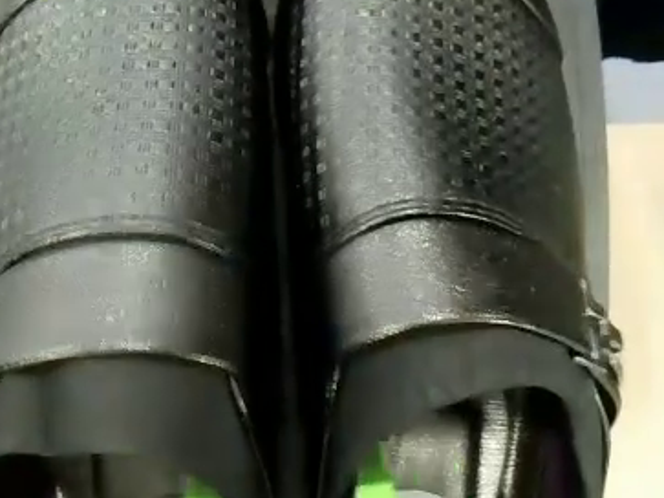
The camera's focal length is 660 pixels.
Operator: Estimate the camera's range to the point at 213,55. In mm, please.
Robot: 138 mm.
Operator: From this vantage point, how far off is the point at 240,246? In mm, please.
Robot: 131 mm.
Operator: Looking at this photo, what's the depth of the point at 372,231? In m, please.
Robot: 0.125 m.
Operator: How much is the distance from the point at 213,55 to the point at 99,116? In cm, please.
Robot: 2.8 cm.
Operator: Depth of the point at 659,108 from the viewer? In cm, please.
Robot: 128.6 cm.
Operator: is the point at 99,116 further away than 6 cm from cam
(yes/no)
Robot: Yes.
